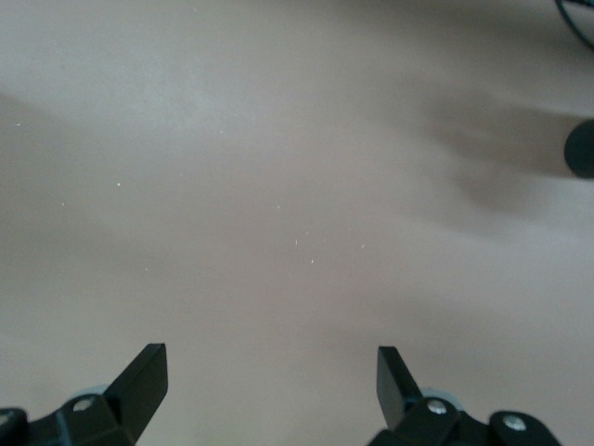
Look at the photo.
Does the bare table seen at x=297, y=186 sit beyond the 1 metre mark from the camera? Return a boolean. False
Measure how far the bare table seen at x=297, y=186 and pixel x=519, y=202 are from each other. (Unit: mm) That's roughly 356 millimetres.
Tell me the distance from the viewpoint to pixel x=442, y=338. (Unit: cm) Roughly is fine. Looks like 60 centimetres.
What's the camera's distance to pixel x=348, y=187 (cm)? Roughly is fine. The depth is 58 centimetres.
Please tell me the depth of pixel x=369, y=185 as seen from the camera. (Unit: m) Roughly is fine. Estimated at 0.58 metres.
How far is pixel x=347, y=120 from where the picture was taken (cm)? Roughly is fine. I'd say 57 centimetres.
